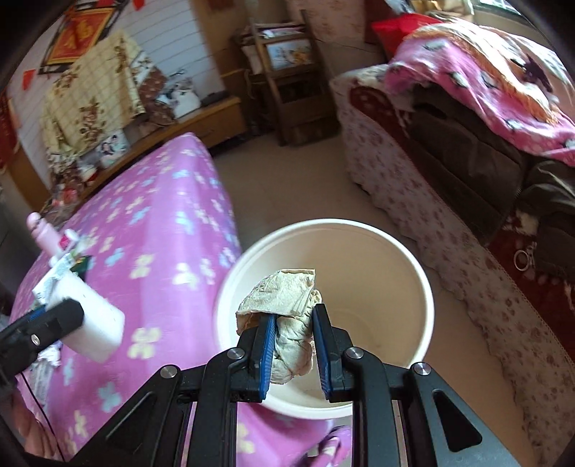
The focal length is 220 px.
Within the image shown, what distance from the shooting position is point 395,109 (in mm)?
399

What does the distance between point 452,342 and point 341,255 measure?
0.454 meters

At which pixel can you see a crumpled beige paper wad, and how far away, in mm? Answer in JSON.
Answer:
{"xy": [288, 305], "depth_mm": 106}

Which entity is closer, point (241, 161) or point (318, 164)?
point (318, 164)

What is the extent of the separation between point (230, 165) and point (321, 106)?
2.289ft

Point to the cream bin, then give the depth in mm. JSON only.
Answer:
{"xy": [413, 269], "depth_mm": 245}

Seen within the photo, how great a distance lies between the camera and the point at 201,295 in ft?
0.741

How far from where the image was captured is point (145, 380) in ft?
0.467

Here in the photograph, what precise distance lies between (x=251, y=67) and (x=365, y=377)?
1.706 meters

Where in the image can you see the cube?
[95, 331]

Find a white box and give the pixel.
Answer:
[59,277]

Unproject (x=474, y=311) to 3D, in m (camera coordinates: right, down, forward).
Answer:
(0.519, 0.159, 0.446)

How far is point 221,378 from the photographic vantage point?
2.47 inches

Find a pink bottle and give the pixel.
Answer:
[43, 234]

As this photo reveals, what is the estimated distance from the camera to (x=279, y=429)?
7.65 inches

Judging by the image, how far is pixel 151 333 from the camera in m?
0.173

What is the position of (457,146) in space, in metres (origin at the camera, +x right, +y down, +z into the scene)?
(0.300, -0.196, 0.276)

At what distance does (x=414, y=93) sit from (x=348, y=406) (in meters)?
0.515

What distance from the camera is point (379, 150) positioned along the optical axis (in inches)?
22.35

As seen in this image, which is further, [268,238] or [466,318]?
[466,318]

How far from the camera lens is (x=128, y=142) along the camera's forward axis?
112.6 centimetres

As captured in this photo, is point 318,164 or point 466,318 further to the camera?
point 318,164
